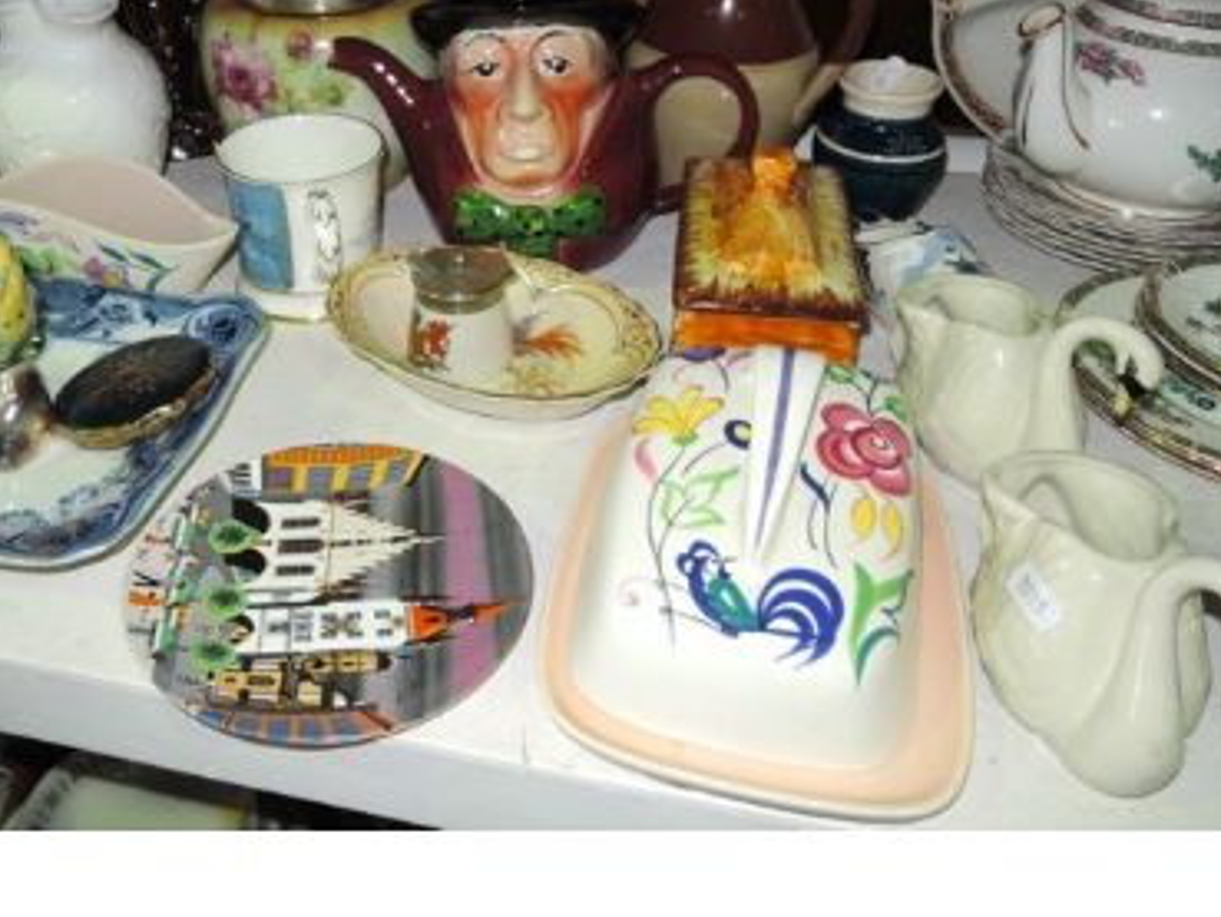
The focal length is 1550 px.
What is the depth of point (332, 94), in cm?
80.0
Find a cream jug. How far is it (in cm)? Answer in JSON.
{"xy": [1000, 369], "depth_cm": 63.4}
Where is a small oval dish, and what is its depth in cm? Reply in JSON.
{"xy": [61, 220], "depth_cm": 75.2}
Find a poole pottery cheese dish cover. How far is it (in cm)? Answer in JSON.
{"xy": [766, 594], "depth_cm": 53.7}
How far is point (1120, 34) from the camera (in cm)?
72.2
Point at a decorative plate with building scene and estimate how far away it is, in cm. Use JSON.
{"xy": [329, 594], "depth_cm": 61.0}
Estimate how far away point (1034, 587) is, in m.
0.55
